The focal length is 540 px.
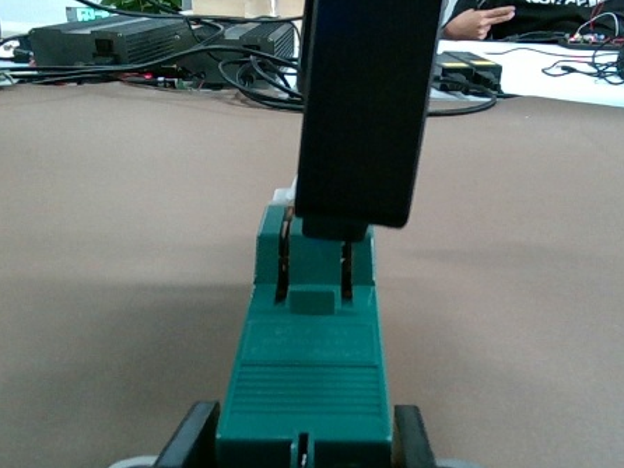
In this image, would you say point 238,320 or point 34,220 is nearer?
point 238,320

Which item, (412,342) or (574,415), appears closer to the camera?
(574,415)

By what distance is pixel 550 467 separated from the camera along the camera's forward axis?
0.154 metres

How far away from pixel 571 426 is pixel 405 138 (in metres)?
0.114

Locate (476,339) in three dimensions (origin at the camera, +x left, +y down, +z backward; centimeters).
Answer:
(-6.6, 4.2, -21.1)

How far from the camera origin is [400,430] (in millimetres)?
139

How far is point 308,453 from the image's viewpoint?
0.128m

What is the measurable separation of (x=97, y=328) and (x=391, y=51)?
0.535 feet

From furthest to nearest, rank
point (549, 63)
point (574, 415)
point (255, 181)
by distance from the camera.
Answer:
point (549, 63) > point (255, 181) > point (574, 415)

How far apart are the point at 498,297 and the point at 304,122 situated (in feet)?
0.492

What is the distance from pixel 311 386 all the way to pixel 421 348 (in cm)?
7.6

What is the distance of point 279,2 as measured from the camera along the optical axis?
975mm

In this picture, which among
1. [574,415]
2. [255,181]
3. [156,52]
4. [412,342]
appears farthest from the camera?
[156,52]

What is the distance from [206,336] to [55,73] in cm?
54.2

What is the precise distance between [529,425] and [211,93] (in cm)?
52.9

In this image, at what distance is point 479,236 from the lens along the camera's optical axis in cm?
29.6

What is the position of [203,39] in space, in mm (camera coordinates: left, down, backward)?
(132, -237, -682)

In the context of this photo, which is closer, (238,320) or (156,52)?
(238,320)

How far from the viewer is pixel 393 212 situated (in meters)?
0.132

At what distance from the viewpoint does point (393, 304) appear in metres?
0.235

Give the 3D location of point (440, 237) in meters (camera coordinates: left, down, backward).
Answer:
(-0.070, 0.002, -0.294)

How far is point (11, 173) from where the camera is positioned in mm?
382

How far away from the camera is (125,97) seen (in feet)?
1.950
